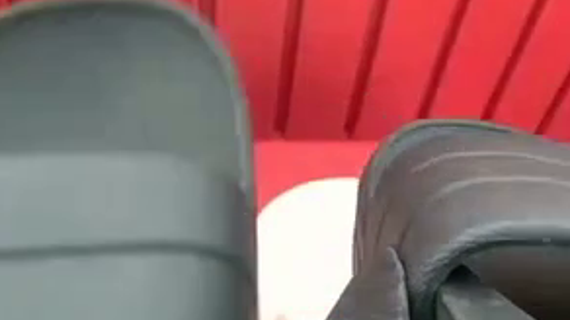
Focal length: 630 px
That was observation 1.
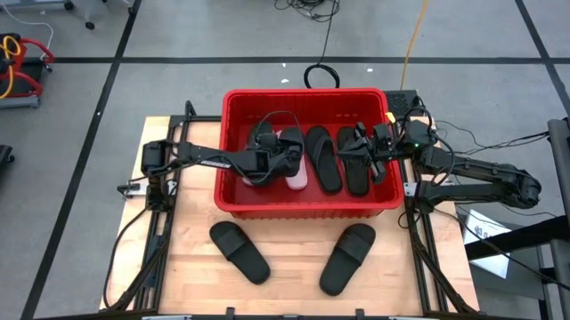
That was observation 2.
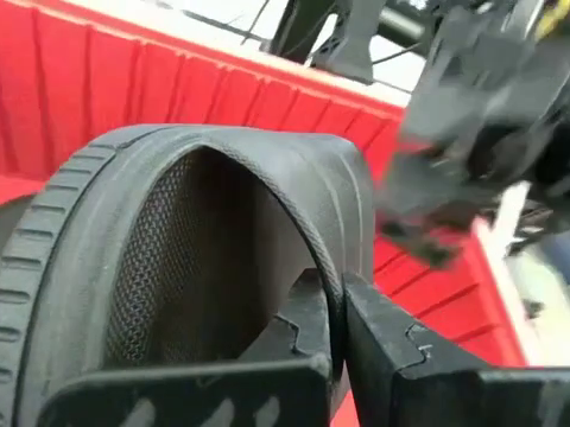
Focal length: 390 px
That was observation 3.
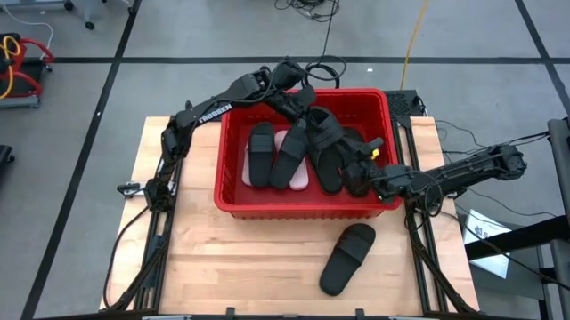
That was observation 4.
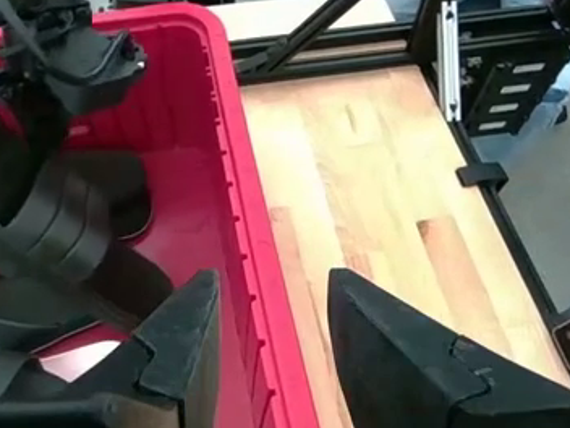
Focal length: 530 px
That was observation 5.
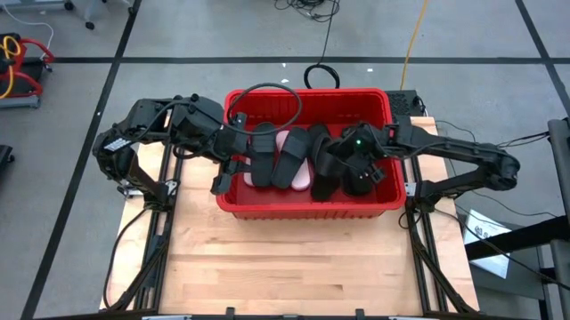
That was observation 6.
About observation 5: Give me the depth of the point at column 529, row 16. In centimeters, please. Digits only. 82
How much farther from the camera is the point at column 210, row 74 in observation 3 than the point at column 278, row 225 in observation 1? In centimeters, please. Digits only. 6
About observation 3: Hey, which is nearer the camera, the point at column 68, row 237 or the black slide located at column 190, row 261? point at column 68, row 237
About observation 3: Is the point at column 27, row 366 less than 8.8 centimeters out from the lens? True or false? true
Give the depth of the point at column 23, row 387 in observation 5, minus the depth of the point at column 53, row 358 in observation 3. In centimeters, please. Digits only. 33
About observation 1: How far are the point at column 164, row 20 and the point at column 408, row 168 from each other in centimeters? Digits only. 7
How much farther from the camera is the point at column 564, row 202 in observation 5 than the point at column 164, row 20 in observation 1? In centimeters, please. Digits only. 156
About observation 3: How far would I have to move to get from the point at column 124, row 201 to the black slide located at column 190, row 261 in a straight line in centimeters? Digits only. 3
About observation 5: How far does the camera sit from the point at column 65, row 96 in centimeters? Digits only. 35
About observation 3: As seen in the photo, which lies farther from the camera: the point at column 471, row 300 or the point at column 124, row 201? point at column 471, row 300
